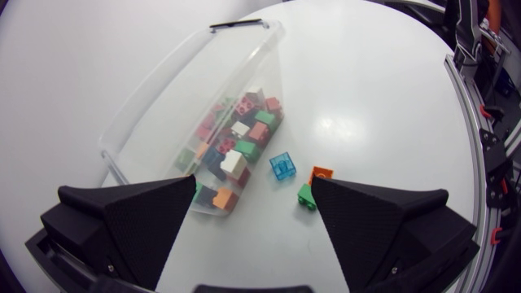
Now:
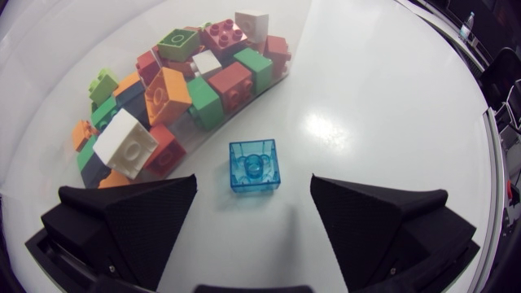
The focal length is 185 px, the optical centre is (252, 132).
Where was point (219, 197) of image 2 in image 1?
[272, 185]
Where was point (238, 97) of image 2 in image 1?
[264, 138]
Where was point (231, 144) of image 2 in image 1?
[270, 160]
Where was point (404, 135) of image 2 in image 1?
[360, 120]
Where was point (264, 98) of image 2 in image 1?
[276, 133]
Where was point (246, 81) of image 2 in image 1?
[265, 130]
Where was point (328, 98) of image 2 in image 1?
[309, 119]
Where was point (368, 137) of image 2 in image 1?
[336, 131]
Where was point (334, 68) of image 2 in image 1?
[309, 99]
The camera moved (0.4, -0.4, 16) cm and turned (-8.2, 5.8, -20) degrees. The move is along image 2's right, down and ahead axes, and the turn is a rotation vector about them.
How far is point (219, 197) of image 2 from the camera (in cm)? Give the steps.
Same point in image 1: (272, 185)
Lens distortion: small
Corrected for the turn = (272, 185) rotated by (8.2, -5.8, 20) degrees = (239, 158)
Disparity in y = 158 - 197 = -39 px
Pixels from centre = 158 - 132 = 26 px
Depth = (focal length * move down - pixels from centre * move ahead) / disparity = (185 * (-0.4) - 26 * 16) / (-39) = (-74 - 416) / (-39) = -490 / (-39) = 12.6 cm
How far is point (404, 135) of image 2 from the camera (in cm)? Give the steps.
Same point in image 1: (360, 120)
Lens distortion: too large to triangulate
Estimated depth: about 15.0 cm
